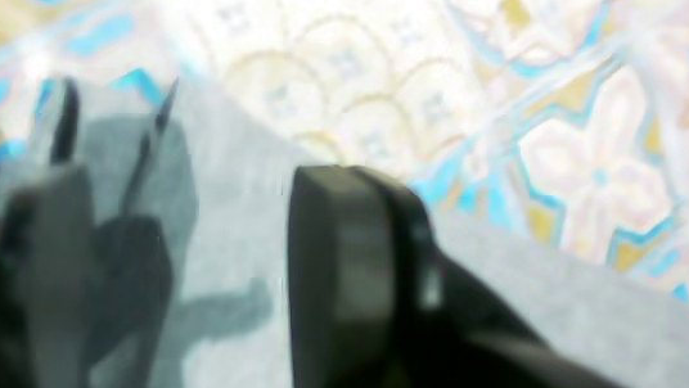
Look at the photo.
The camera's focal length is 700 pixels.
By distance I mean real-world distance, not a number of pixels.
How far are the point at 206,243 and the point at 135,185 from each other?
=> They're about 1.0 in apart.
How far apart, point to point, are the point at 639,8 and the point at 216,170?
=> I'd say 8.0 in.
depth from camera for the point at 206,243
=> About 7.2 in.
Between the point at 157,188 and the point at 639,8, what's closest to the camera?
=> The point at 157,188 is nearer the lens.
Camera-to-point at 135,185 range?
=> The depth is 7.0 in.
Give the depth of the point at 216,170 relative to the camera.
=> The point at 216,170 sits about 7.3 in away.
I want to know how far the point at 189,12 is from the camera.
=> The point at 189,12 sits about 8.0 in away.
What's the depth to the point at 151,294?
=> 6.9 in from the camera.
